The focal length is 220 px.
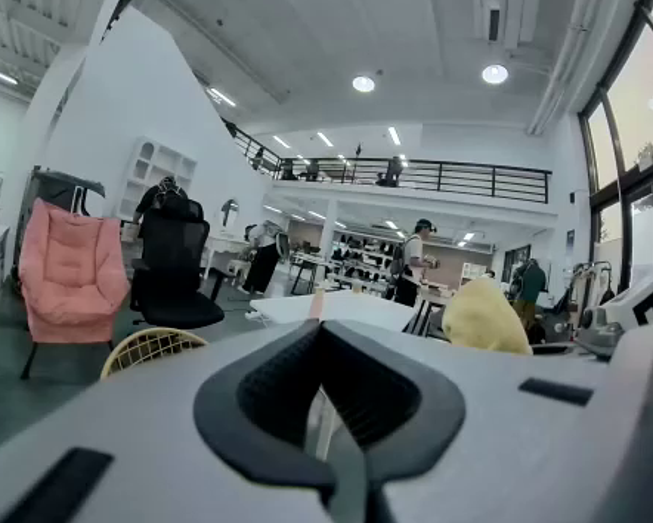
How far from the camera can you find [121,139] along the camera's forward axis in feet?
6.45

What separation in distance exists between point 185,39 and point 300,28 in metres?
3.17

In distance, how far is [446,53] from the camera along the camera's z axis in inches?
131.17

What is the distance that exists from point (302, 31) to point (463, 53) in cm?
392.5

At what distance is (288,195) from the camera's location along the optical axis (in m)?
6.54

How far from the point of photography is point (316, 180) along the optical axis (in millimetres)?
6530

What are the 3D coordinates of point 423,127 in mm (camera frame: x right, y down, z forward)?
(2802, -3644, 5198)

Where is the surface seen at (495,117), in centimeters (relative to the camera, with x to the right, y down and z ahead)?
(448.0, -345.0, 412.0)

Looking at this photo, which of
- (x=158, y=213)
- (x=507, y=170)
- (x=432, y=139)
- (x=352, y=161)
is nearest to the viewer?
(x=158, y=213)

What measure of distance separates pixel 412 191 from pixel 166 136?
17.213 ft

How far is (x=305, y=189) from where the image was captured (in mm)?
6312

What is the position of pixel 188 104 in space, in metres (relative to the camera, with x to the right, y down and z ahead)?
(-2.255, -2.416, 2.592)

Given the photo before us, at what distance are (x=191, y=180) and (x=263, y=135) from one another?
4.82m

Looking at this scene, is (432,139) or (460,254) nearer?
(432,139)

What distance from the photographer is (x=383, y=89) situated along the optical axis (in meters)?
4.81

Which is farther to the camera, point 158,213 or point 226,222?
point 226,222

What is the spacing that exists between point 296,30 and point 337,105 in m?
2.44

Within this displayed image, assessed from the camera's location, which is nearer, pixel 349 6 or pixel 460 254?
pixel 349 6

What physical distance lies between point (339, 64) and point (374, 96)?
1.35 m

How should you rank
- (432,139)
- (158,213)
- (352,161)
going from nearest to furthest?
(158,213), (432,139), (352,161)

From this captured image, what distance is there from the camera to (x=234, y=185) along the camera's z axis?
4068 mm

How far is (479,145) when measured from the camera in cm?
463.5

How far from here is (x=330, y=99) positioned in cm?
543.5
